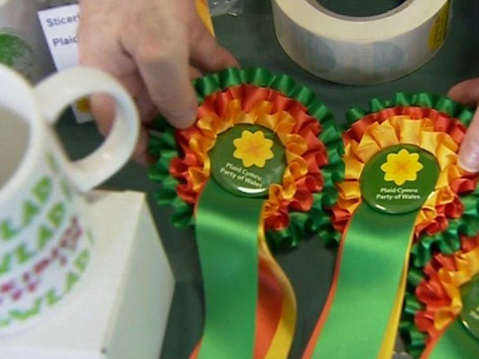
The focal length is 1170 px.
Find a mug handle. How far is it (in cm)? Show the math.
Location: (118, 134)
Endpoints: (69, 68), (113, 173)
Size in pixels = sqrt((113 - 69)^2 + (173 - 68)^2) = 114 px
Actual size: about 5.4 cm
Depth = focal length * actual size / size in pixels = 1170 * 5.4 / 114 = 55.4 cm
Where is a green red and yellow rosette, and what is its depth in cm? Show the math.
Location: (395, 214)
Endpoints: (344, 356), (438, 97)
Size in pixels = sqrt((438 - 344)^2 + (356 - 97)^2) = 276 px
Actual size: about 15.8 cm
Depth = focal length * actual size / size in pixels = 1170 * 15.8 / 276 = 67.0 cm
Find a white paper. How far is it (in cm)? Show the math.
Location: (65, 46)
Endpoints: (55, 8), (83, 121)
Size in pixels = sqrt((83 - 55)^2 + (121 - 8)^2) = 116 px
Actual size: about 7.1 cm
Depth = focal length * actual size / size in pixels = 1170 * 7.1 / 116 = 71.6 cm
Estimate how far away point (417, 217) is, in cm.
66.6
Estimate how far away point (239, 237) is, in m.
0.66
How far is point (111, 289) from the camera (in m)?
0.58
